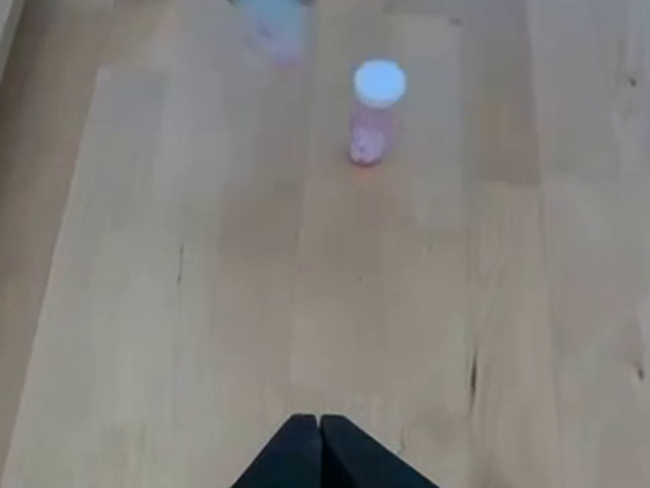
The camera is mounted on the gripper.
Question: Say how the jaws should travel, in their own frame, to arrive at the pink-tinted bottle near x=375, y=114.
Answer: 5.2 cm right, then 5.1 cm up, then 27.3 cm forward.

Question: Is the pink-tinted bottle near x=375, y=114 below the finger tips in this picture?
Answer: No.

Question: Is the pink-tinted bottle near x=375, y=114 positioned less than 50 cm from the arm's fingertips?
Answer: Yes.

